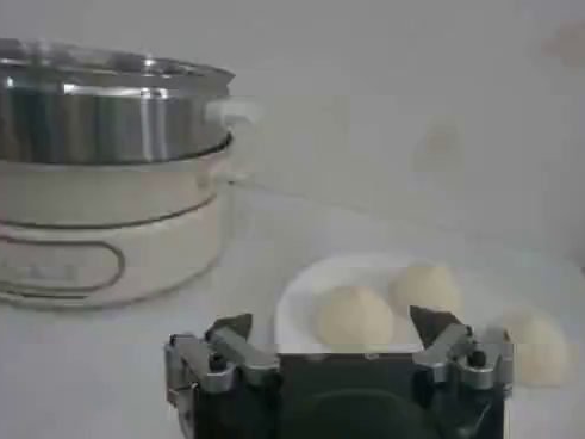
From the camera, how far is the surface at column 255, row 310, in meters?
roughly 0.427 meters

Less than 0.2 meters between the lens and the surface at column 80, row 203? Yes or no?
no

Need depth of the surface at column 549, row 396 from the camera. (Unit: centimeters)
roughly 32.9 centimeters

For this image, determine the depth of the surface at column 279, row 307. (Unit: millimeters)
roughly 391 millimeters

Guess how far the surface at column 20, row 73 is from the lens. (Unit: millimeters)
roughly 295 millimeters

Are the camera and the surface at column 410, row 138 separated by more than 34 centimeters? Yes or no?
yes

